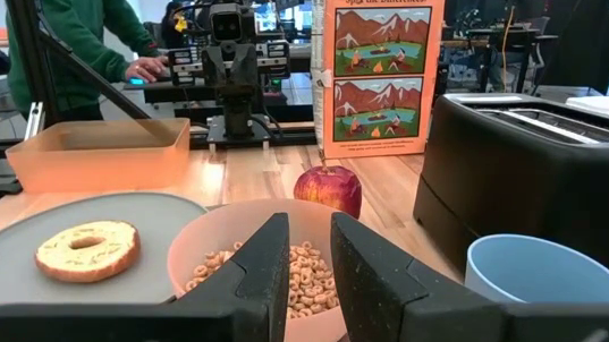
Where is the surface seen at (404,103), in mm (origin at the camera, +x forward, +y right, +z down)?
(693, 183, -125)

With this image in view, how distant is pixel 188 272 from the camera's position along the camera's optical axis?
1.001 ft

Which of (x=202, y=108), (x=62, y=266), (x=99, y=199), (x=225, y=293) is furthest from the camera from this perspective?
(x=202, y=108)

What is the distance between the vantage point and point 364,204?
21.04 inches

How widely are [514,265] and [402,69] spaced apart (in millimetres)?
473

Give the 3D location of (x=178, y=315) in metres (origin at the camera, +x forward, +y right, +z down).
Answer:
(0.034, -0.012, 0.014)

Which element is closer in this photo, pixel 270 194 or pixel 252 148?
pixel 270 194

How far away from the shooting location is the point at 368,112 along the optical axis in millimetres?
686

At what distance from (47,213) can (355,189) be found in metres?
0.39

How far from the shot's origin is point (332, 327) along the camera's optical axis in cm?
25.9

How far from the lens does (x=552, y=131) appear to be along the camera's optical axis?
0.33m

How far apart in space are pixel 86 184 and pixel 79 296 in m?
0.28

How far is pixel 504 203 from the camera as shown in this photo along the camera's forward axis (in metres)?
0.32

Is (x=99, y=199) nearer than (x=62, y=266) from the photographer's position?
No

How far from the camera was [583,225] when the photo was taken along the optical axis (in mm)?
278

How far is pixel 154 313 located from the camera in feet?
0.11

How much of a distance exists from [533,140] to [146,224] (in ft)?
1.36

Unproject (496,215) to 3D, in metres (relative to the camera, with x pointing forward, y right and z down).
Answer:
(0.333, 0.166, 0.039)

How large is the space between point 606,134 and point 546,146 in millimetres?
92

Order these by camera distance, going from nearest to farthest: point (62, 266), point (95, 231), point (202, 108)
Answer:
point (62, 266) → point (95, 231) → point (202, 108)

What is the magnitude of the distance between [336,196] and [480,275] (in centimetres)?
18.2

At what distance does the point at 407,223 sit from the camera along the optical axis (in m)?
0.49

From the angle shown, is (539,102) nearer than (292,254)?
No
